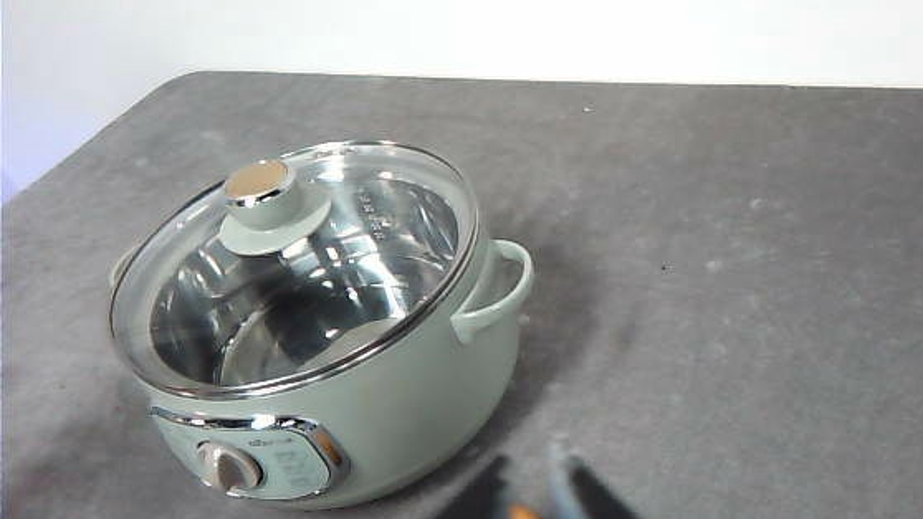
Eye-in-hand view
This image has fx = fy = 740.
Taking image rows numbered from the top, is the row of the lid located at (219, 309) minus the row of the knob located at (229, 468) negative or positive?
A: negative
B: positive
A
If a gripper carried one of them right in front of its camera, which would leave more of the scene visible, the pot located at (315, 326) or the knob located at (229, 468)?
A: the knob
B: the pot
A
